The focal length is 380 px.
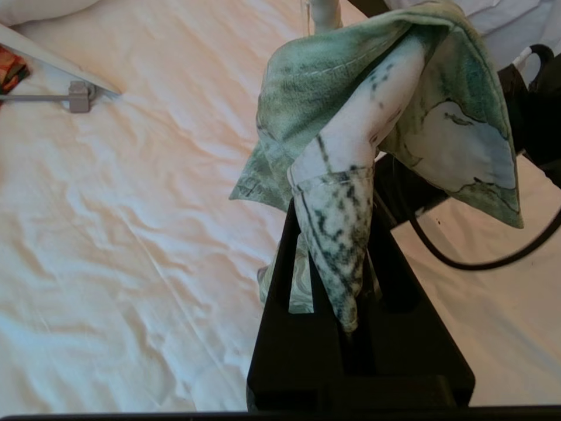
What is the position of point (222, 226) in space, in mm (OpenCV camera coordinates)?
(-75, 21, 507)

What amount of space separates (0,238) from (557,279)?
27.94 inches

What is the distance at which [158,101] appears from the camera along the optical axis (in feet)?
1.985

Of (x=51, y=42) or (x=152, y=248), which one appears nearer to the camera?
(x=152, y=248)

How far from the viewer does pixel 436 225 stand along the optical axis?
1.591 ft

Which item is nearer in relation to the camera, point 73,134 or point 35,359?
point 35,359

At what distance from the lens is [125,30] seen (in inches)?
26.30

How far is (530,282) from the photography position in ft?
1.481

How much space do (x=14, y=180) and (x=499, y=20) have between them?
3.245 ft

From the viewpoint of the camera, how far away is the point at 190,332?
445 millimetres

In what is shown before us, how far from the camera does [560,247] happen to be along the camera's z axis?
47.0 centimetres

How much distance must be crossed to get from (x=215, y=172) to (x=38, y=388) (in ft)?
1.087

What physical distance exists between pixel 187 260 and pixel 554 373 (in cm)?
46.6

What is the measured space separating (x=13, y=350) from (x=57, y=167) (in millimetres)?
245

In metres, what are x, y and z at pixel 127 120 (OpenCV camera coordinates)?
(-0.232, -0.137, 0.587)

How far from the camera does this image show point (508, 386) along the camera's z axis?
1.339 feet

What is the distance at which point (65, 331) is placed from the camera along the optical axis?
0.453 meters

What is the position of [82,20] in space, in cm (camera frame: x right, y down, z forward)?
(-34.4, -33.1, 67.2)

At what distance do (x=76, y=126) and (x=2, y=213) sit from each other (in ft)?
0.523

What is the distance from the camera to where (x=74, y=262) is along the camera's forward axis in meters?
0.484
